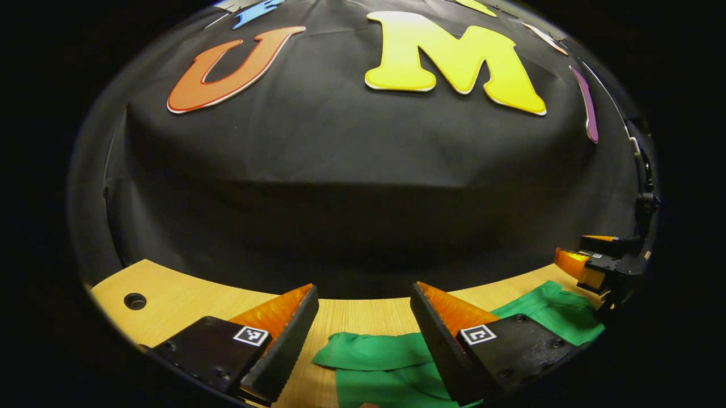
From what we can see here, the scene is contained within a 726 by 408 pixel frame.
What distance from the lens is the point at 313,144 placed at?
7.46 inches

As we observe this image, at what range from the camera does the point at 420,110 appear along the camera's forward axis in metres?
0.189

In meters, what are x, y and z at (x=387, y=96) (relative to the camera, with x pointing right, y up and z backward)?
(0.033, 0.155, -0.187)

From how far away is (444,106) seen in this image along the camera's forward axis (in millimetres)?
188

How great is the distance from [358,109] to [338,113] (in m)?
0.024

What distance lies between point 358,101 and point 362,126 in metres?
0.040

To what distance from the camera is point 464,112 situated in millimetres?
188

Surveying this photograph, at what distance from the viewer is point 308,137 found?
188 millimetres

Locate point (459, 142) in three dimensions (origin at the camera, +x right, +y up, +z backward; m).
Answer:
(0.122, 0.091, -0.191)

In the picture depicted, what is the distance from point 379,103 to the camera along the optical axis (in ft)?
0.615

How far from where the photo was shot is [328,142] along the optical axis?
7.48 inches

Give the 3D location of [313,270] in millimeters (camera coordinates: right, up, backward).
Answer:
(-66, -101, -233)

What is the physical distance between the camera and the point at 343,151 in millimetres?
192

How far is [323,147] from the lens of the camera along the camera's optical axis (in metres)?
0.190
